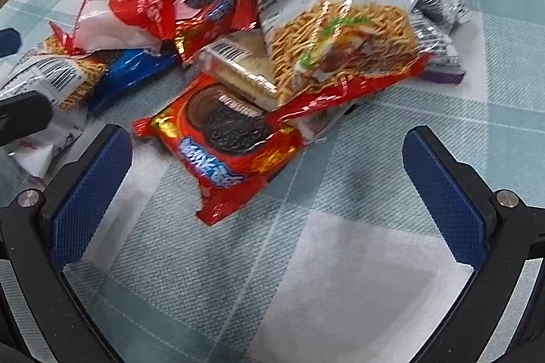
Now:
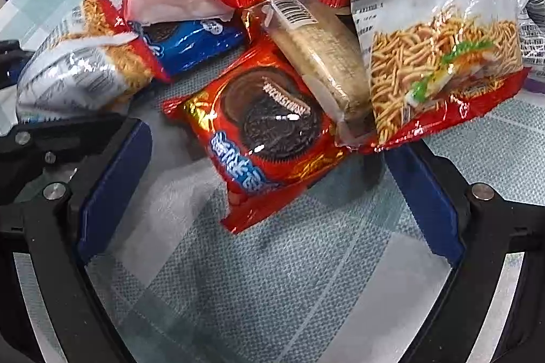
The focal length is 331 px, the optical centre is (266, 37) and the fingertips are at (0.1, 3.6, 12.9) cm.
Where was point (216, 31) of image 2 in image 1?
[155, 54]
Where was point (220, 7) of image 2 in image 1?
[150, 38]
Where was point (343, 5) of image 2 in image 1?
[254, 19]
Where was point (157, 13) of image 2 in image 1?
[99, 42]
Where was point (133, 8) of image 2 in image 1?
[80, 38]
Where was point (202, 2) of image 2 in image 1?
[136, 33]
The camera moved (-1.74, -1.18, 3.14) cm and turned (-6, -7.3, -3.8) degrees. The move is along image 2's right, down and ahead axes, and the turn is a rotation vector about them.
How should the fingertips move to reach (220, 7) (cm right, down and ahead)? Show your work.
In image 1: (150, 38)
Lens distortion: too large to triangulate
Estimated depth ≈ 16.7 cm
Right of the camera = (x − centre x) × depth ÷ focal length = (220 − 266) × 16.7 ÷ 331 = -2.3 cm
Down from the camera = (y − centre y) × depth ÷ focal length = (7 − 37) × 16.7 ÷ 331 = -1.5 cm
From the fingertips = (right, down, depth) − fingertips = (-2.3, -1.5, 16.7) − (0.1, 3.6, 12.9) = (-2.4, -5.1, 3.8) cm
If I closed now, would that point be between the fingertips? no
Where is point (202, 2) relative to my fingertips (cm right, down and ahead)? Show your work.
In image 1: (136, 33)
Lens distortion: too large to triangulate
Estimated depth ≈ 16.4 cm
Right of the camera = (x − centre x) × depth ÷ focal length = (202 − 266) × 16.4 ÷ 331 = -3.2 cm
Down from the camera = (y − centre y) × depth ÷ focal length = (2 − 37) × 16.4 ÷ 331 = -1.7 cm
From the fingertips = (right, down, depth) − fingertips = (-3.2, -1.7, 16.4) − (0.1, 3.6, 12.9) = (-3.3, -5.3, 3.5) cm
If I closed now, would that point be between the fingertips? no
